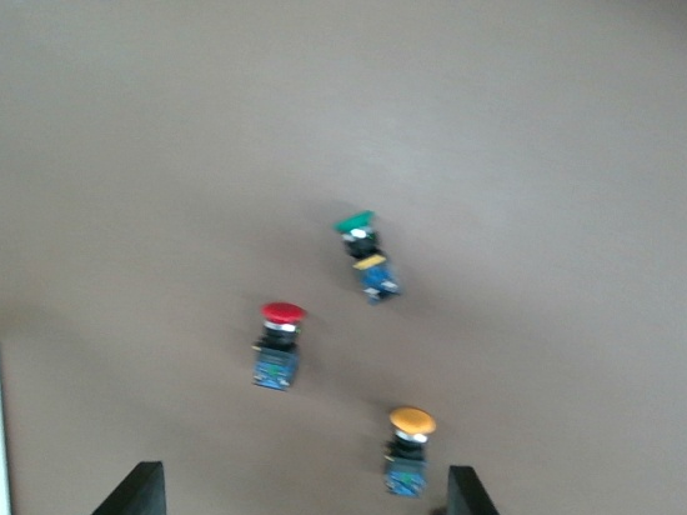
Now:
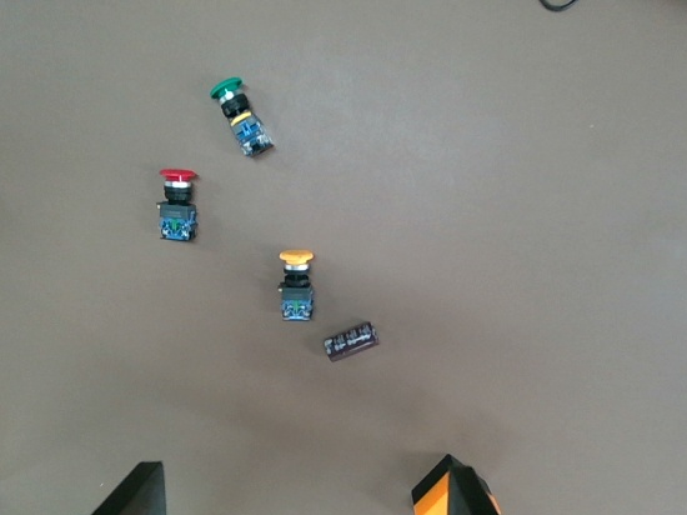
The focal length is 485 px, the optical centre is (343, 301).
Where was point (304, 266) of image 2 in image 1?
[420, 438]
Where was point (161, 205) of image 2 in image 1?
[260, 348]
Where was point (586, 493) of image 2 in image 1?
out of view
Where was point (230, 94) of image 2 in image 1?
[360, 233]
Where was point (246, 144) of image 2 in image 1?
[370, 290]
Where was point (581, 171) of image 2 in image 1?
out of view
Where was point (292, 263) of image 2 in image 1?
[407, 431]
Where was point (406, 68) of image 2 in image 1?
[576, 214]
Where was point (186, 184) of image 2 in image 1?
[293, 327]
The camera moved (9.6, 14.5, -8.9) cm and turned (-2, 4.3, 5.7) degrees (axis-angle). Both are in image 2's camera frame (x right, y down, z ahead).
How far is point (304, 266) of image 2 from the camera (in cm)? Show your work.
Same point in image 1: (420, 438)
Lens distortion: small
Without the rotation = (420, 438) rotated by (2, -4.3, -5.7) degrees = (395, 412)
Shift in y = 412 - 266 = 146 px
Pixels from centre = 412 - 301 = 111 px
Depth = (focal length * move down - pixels from centre * move ahead) / shift = (485 * 14.5 - 111 * (-8.9)) / 146 = (7032.5 - (-987.9)) / 146 = 8020.4 / 146 = 54.9 cm
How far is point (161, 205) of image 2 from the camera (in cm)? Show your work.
Same point in image 1: (260, 348)
Lens distortion: small
Without the rotation = (260, 348) rotated by (2, -4.3, -5.7) degrees = (227, 342)
Shift in y = 342 - 205 = 137 px
Pixels from centre = 342 - 301 = 41 px
Depth = (focal length * move down - pixels from centre * move ahead) / shift = (485 * 14.5 - 41 * (-8.9)) / 137 = (7032.5 - (-364.9)) / 137 = 7397.4 / 137 = 54.0 cm
